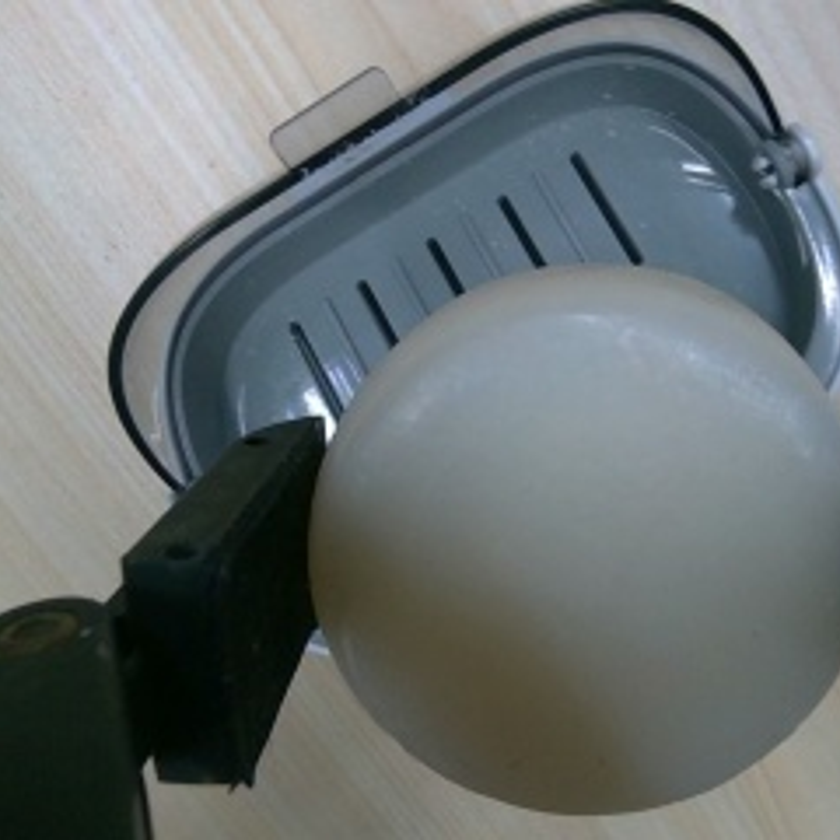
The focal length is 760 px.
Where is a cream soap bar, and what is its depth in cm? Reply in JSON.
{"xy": [586, 533], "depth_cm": 7.8}
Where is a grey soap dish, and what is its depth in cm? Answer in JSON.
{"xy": [229, 334], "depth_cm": 17.6}
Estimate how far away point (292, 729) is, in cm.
20.8
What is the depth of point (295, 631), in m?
0.084
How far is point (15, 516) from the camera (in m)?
0.191
